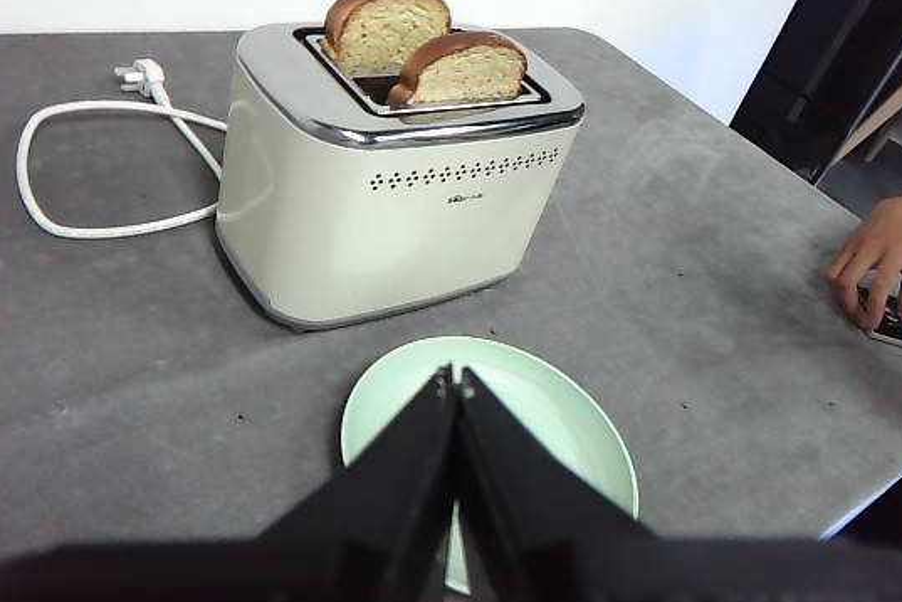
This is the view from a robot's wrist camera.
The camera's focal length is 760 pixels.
- Which object has the larger distance to the gripper's fingertips, the toaster or the bread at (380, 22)?
(A) the bread
(B) the toaster
- (A) the bread
- are the fingers sitting to the left of the mint-green plate at (555, 409)?
(A) No
(B) Yes
- (B) Yes
- Taking the toaster as the starting point, is the mint-green plate at (555, 409) up or down in the frame?
(A) down
(B) up
- (A) down
